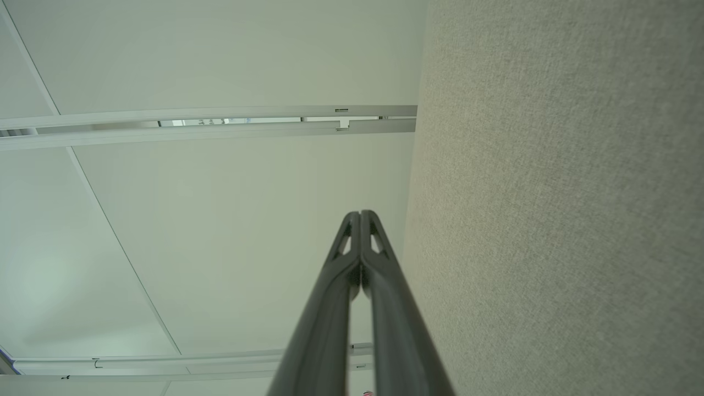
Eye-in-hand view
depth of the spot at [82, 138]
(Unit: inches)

about 27.9 inches

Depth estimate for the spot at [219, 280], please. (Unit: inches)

about 37.9 inches

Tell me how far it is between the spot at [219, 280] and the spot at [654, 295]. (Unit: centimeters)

about 107.1 centimeters

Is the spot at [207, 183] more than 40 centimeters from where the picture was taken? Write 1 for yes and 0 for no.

1

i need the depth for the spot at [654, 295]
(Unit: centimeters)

about 11.5 centimeters

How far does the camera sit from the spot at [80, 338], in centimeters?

about 104.6 centimeters

